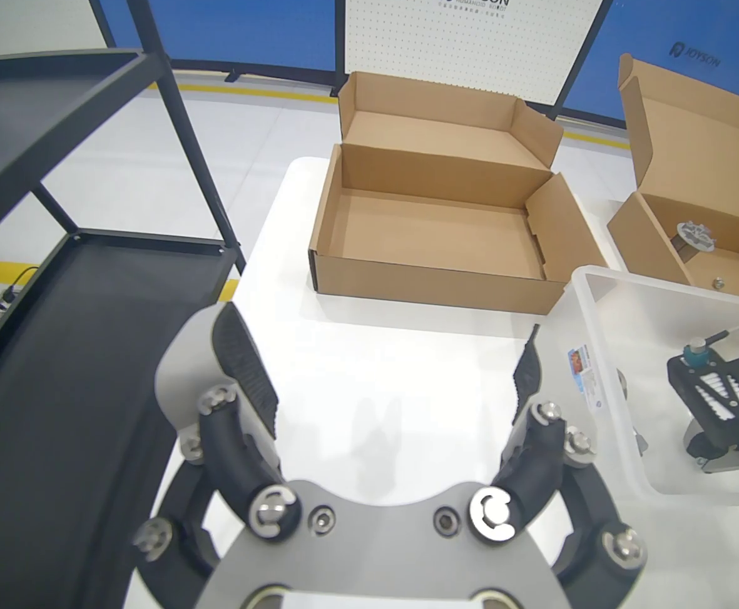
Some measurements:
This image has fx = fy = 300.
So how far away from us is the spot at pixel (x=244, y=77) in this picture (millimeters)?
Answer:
Close to 1844 mm.
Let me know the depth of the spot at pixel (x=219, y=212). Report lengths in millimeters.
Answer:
Maybe 532 mm.
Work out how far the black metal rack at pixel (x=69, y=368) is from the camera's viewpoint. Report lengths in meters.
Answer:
Around 0.447 m.
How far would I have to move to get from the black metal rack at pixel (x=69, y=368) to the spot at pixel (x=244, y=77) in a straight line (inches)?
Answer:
Close to 82.5 in.
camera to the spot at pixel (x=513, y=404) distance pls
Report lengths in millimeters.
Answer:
Approximately 286 mm.
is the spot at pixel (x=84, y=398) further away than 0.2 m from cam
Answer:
yes
